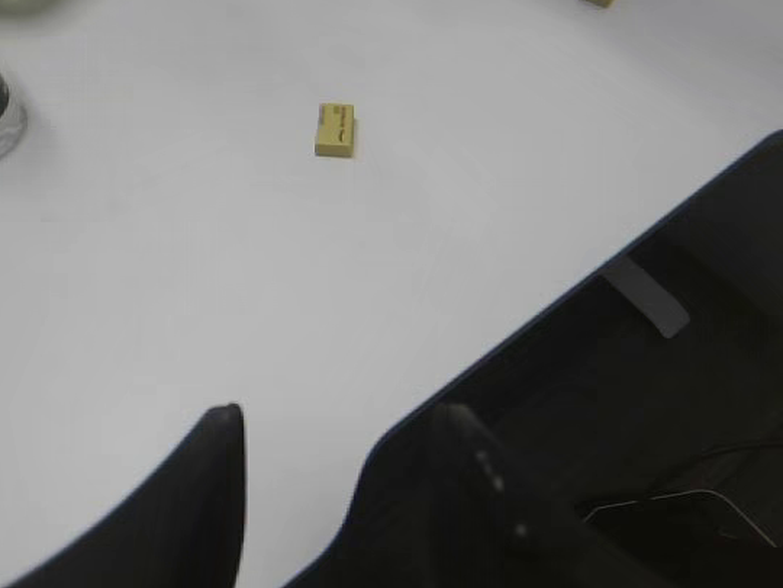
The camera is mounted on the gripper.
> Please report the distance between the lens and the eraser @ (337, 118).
16.6 inches
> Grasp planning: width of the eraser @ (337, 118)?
0.8 inches
